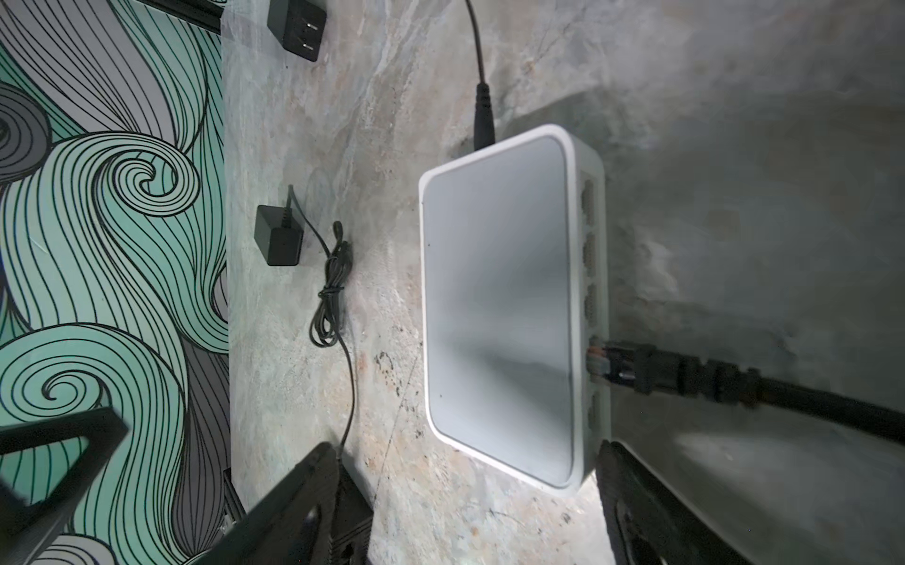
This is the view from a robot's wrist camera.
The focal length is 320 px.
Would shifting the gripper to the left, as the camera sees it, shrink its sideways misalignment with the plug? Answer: No.
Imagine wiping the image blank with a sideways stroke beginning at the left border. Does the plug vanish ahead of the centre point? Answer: No.
